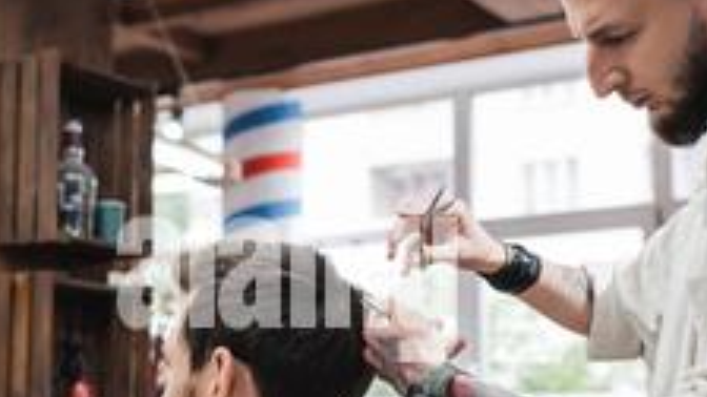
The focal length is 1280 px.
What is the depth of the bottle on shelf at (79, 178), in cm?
323.5
